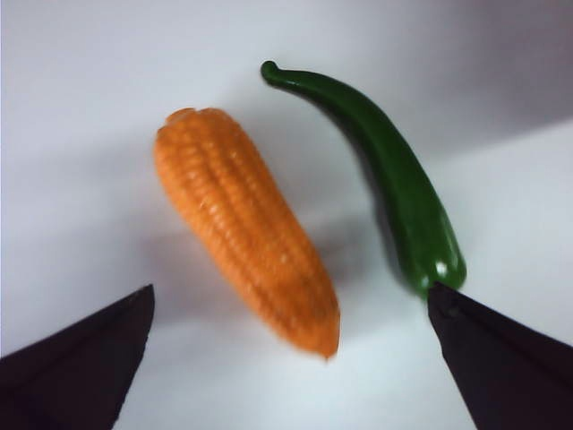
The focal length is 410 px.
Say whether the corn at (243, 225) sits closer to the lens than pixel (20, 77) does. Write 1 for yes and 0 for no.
1
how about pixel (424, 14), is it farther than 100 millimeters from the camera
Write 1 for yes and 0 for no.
1
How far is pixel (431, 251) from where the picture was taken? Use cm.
Looks like 19.9 centimeters.
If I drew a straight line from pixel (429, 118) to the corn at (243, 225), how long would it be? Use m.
Somewhere around 0.135 meters.
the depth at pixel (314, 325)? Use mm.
181 millimeters.
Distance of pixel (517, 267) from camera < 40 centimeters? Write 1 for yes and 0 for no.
1
